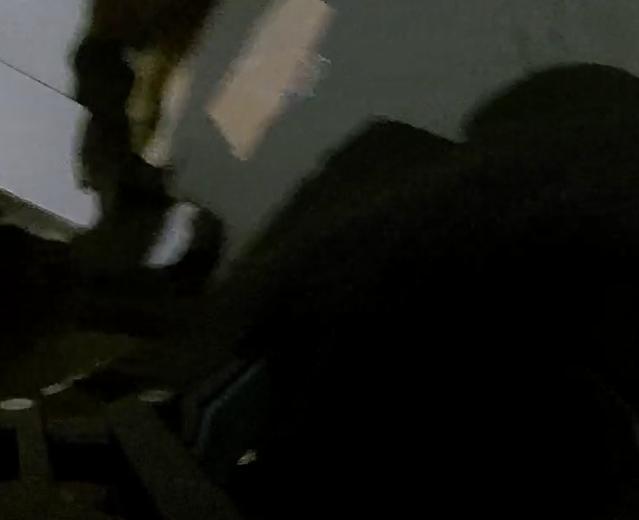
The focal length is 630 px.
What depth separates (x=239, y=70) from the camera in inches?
29.54

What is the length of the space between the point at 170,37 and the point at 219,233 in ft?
1.980

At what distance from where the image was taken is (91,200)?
2118mm

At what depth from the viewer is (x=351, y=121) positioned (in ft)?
1.547

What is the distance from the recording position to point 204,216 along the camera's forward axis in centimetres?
57.9

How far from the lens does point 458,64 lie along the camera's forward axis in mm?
389

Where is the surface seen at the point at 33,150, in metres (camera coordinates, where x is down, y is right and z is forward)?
(-0.347, -0.978, 1.972)

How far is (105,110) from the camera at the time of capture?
1.282 meters

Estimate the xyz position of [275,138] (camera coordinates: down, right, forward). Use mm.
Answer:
(-109, -41, 569)

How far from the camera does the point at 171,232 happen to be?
58.5 centimetres

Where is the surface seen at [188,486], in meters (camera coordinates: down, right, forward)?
(0.027, -0.016, 0.072)

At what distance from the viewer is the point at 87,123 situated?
1.345 m

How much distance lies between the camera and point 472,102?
36.3 centimetres
